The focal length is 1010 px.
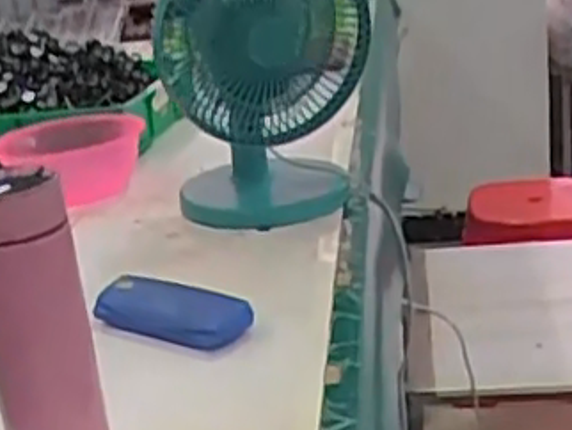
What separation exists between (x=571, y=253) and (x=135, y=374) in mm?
1096

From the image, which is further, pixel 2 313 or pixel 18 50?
pixel 18 50

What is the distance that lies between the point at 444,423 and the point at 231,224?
0.834 metres

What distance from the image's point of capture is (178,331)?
33.08 inches

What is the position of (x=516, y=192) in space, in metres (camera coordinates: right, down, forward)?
(0.475, -0.045, 2.095)

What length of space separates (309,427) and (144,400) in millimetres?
128

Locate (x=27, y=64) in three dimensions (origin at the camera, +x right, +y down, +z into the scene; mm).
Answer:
(-396, -230, 1549)

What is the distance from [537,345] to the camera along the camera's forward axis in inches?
55.22

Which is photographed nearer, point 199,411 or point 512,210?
point 199,411

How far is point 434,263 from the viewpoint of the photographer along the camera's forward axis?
1629 millimetres

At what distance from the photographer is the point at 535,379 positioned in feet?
4.367

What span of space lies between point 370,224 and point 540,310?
468 millimetres

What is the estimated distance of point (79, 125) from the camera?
1318mm

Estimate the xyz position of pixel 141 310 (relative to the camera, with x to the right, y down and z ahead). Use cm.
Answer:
(-12.5, 8.2, 87.0)

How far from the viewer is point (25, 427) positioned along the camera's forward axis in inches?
24.72

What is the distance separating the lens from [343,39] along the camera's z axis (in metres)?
1.234

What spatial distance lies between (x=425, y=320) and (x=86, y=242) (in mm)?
440

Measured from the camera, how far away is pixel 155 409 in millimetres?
722

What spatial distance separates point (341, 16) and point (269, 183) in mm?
211

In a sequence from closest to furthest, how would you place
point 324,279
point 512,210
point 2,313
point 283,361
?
point 2,313 → point 283,361 → point 324,279 → point 512,210

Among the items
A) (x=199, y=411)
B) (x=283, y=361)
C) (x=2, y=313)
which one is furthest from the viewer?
(x=283, y=361)

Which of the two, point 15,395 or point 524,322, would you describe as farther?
point 524,322

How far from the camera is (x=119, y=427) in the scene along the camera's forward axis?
27.45 inches
